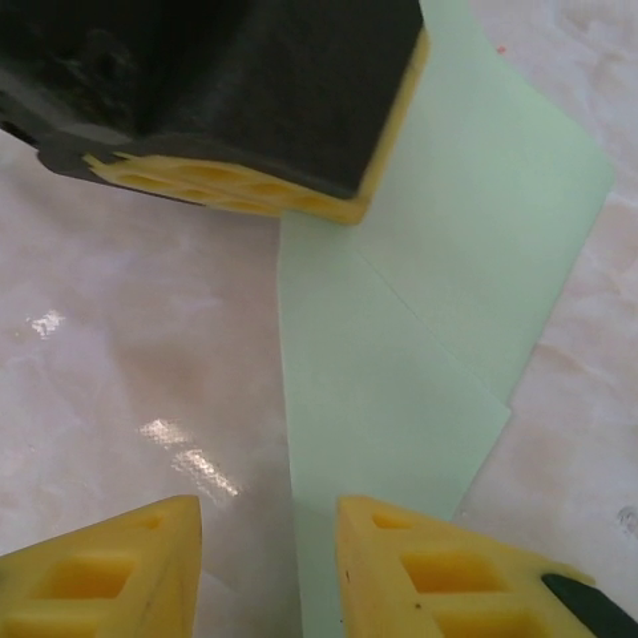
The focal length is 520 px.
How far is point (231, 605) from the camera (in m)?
0.125
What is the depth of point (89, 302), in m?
0.153
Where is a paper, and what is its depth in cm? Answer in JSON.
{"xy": [415, 311], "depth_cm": 15.6}
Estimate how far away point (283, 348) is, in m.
0.150
